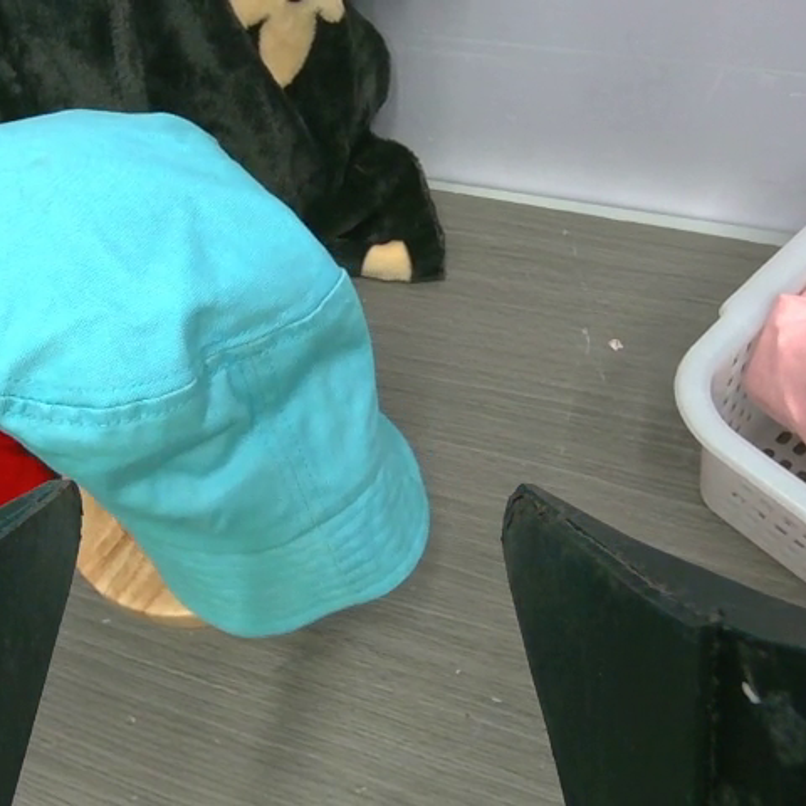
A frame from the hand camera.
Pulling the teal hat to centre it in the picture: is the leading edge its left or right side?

Right.

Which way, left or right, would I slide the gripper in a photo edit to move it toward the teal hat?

Left.

